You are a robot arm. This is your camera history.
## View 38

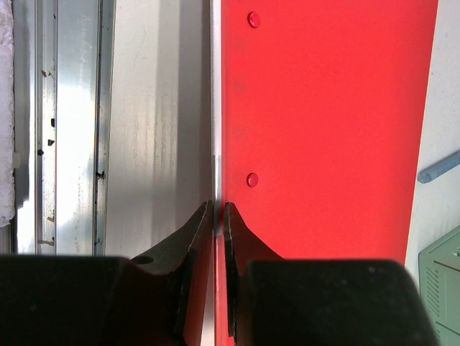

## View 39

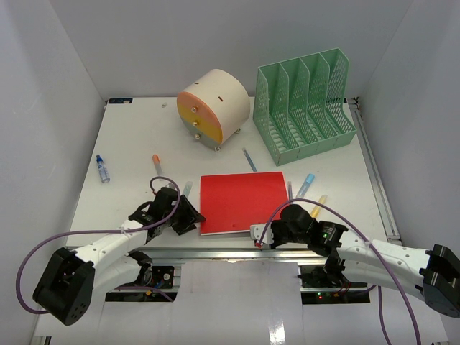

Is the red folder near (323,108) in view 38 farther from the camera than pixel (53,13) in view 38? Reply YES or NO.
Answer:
YES.
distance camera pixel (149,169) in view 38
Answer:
It's about 0.166 m away.
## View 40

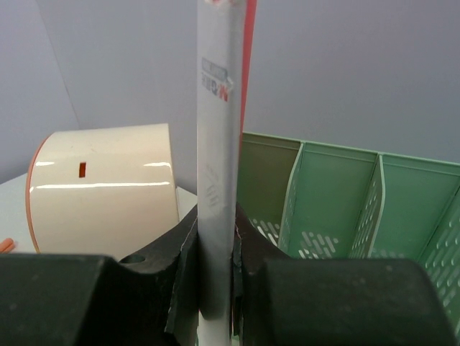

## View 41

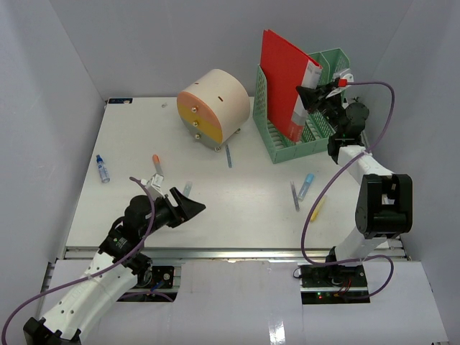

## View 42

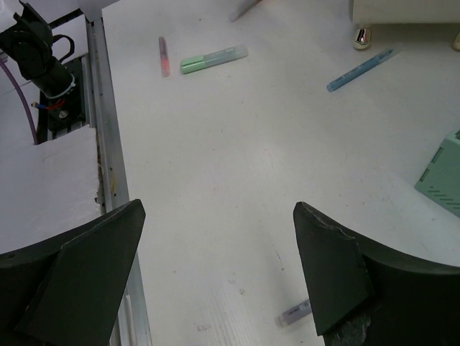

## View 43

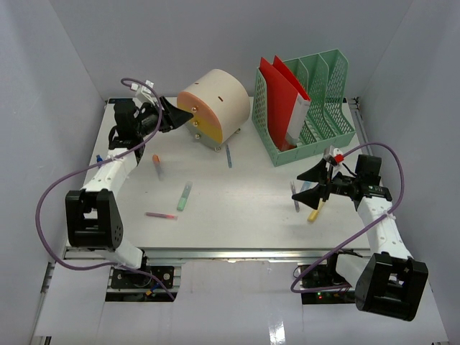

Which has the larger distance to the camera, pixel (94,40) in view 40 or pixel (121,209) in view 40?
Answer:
Pixel (94,40) in view 40 is more distant.
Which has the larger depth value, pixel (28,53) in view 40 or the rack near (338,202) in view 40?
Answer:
It's pixel (28,53) in view 40.
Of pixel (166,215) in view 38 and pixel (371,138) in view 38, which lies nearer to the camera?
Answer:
Pixel (166,215) in view 38 is the nearer one.
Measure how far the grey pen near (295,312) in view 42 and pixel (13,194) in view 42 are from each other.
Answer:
About 0.467 m, straight-line.
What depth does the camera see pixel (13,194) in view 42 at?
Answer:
Depth: 0.455 m.
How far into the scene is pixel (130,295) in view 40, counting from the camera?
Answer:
Depth: 0.045 m.
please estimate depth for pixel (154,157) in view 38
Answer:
0.167 m.
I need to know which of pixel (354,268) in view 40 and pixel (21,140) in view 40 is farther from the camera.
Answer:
I think pixel (21,140) in view 40.
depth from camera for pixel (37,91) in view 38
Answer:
Around 0.140 m.
